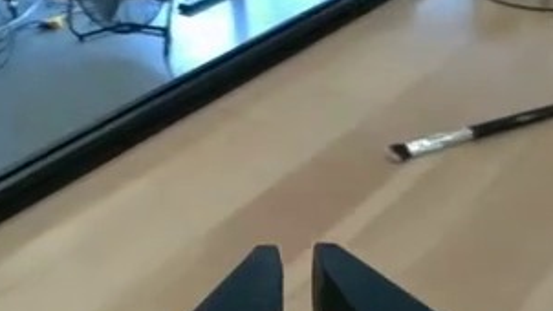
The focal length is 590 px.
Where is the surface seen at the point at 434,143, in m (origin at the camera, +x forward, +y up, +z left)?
(0.372, 0.007, -0.096)

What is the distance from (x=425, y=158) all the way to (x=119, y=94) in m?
2.153

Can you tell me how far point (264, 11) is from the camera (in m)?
3.002

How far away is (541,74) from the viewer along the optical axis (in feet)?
1.445

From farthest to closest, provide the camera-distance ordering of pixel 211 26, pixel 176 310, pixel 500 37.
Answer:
pixel 211 26
pixel 500 37
pixel 176 310

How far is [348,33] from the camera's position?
516mm

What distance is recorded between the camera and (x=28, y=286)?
293 mm

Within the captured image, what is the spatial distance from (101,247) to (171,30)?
2.650 metres

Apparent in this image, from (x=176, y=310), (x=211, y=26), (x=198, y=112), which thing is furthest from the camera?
(x=211, y=26)

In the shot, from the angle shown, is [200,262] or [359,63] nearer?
[200,262]

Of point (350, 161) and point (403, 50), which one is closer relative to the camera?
point (350, 161)

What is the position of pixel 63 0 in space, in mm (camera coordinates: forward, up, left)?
(3278, 870, 1202)

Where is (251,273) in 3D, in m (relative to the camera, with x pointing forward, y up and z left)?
(0.092, -0.018, 0.004)

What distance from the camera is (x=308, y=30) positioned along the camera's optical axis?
0.505 metres

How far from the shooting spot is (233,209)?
33.7cm

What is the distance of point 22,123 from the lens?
2.226 metres

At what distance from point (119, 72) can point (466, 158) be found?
7.688 ft

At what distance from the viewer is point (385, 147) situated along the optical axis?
1.239 feet

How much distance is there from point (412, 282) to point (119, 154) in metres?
0.206

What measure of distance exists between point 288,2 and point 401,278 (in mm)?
2913

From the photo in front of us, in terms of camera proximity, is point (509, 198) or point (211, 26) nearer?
point (509, 198)

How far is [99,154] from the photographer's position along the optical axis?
0.379 m

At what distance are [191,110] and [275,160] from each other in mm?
88
